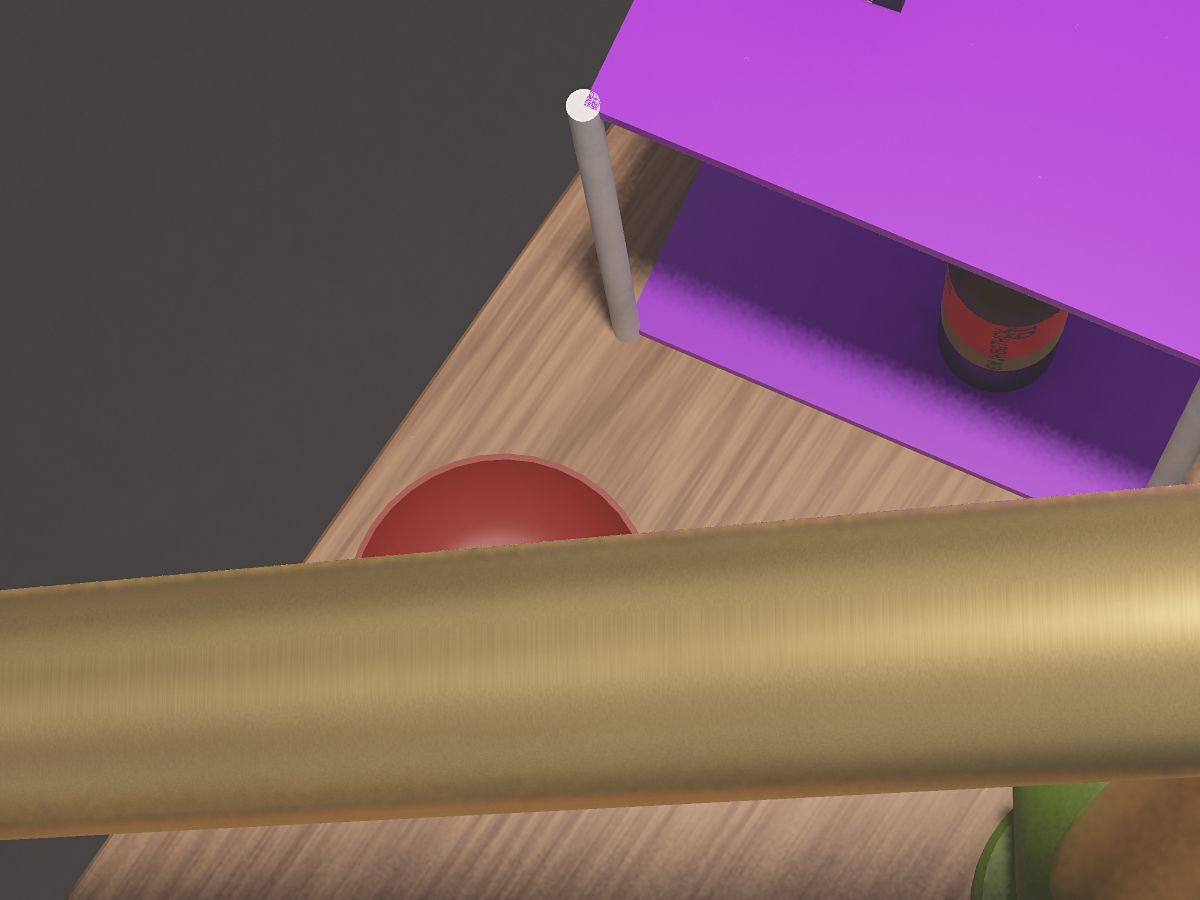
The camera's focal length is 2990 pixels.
Is point (764, 262) or is point (598, 765) the farther one from the camera?
=> In terms of distance to the camera, between point (764, 262) and point (598, 765) the larger belongs to point (764, 262).
Distance between point (394, 541) and point (598, 765) please
=> The direct distance between point (394, 541) and point (598, 765) works out to 0.72m.
Point (330, 501) and point (394, 541): which one is nearer to the camera?
=> Between point (394, 541) and point (330, 501), the nearer to the camera turns out to be point (394, 541).
Depth reading at point (323, 181)?
=> The depth of point (323, 181) is 2.42m.
Need the closer of point (732, 515) and point (606, 670) to the camera.
=> Of point (732, 515) and point (606, 670), the shallower in depth is point (606, 670).
How far apart, point to point, are point (323, 181) and point (330, 501)?
=> The actual distance between point (323, 181) and point (330, 501) is close to 0.27m.
